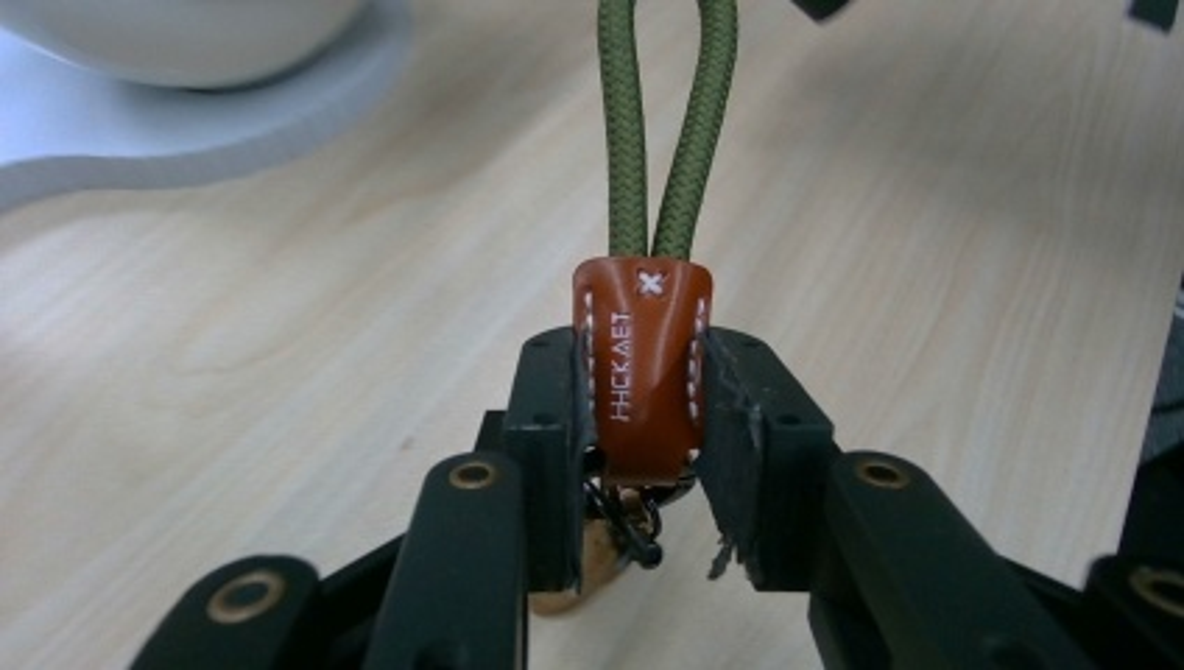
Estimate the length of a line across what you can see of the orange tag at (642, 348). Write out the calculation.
True span ~ 3.6 cm
Opposite edges: (642, 258), (642, 484)
Span in the image = 484 - 258 = 226 px
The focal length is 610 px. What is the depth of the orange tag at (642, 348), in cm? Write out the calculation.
Distance = focal length * true span / span in the image = 610 * 3.6 / 226 = 9.7 cm
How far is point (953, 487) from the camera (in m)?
0.180
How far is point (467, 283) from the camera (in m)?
0.201
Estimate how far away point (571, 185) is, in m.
0.223
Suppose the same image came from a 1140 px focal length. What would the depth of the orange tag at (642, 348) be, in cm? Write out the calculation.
Distance = focal length * true span / span in the image = 1140 * 3.6 / 226 = 18.2 cm
